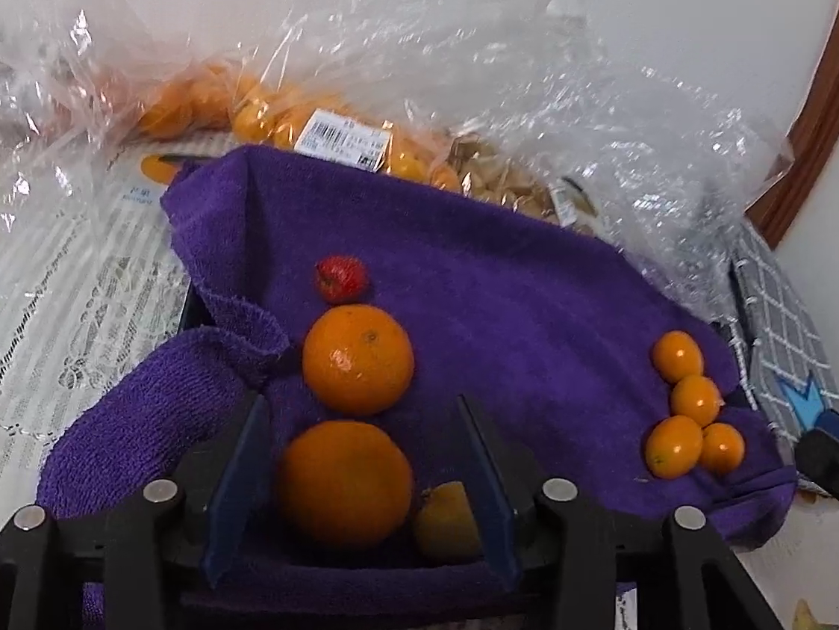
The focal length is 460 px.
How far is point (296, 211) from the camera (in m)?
0.24
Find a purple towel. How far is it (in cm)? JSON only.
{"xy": [478, 290], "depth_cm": 25.8}
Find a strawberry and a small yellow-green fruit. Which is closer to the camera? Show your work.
Strawberry: at (340, 279), depth ≈ 20.1 cm
Small yellow-green fruit: at (447, 521), depth ≈ 12.5 cm
Compare the depths: 12.5 < 20.1
Closer to the camera: small yellow-green fruit
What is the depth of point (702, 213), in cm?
29.8
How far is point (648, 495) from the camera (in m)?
0.18
